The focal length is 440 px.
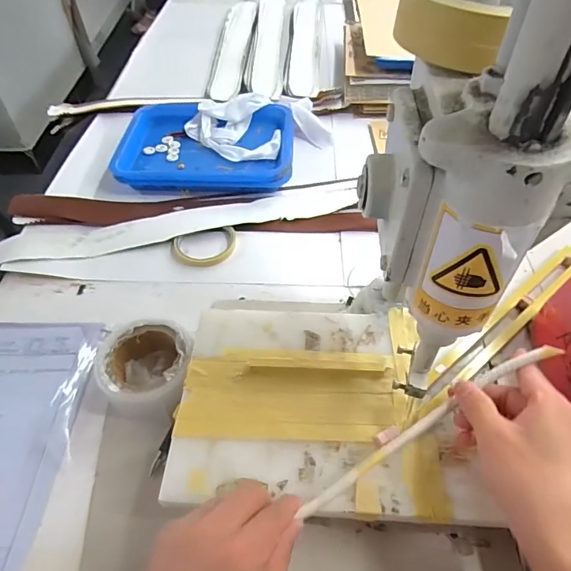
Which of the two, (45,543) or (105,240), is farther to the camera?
(105,240)

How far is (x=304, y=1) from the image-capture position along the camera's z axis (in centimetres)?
113.5

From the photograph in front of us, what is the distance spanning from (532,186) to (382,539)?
13.13 inches

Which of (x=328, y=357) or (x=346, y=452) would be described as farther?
(x=328, y=357)

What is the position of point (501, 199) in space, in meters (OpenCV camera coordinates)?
(0.103, -0.041, 0.211)

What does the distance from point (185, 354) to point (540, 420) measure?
0.324m

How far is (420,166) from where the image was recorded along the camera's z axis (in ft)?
0.756

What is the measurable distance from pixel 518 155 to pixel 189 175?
0.590 m

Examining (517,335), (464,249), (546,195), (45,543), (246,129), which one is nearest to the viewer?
(546,195)

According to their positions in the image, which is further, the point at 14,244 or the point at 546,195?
the point at 14,244

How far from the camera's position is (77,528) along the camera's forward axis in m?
0.399

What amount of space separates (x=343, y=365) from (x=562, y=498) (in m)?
0.198

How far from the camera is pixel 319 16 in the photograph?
1.124 metres

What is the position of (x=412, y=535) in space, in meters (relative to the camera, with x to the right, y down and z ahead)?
(0.114, 0.223, 0.395)

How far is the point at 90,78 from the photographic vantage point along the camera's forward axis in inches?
83.89

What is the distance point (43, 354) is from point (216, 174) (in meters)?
0.368

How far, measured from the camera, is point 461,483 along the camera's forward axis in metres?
0.358

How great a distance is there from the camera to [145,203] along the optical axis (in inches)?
27.07

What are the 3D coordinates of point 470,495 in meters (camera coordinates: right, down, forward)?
(0.147, 0.167, 0.351)

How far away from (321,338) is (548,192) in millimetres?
281

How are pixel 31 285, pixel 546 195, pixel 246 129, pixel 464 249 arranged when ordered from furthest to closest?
pixel 246 129 > pixel 31 285 > pixel 464 249 > pixel 546 195

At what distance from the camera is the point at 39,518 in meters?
0.402

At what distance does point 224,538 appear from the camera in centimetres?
26.6
